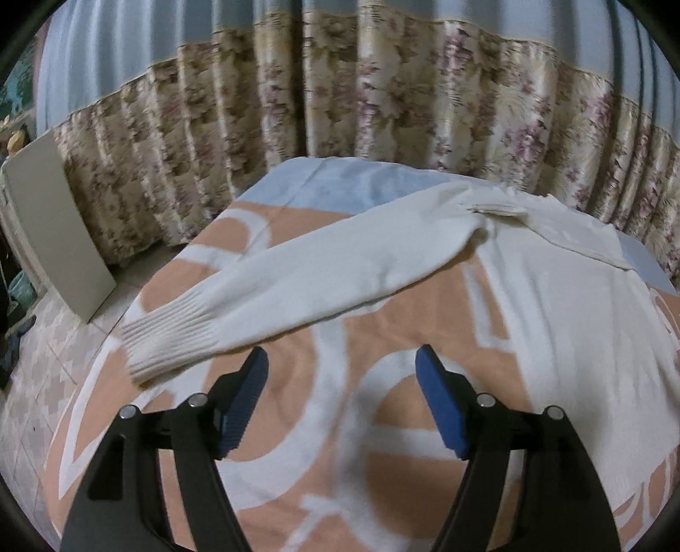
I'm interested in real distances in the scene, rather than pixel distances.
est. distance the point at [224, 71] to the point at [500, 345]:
872mm
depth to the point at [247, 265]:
248mm
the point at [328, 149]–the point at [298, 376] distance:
684mm
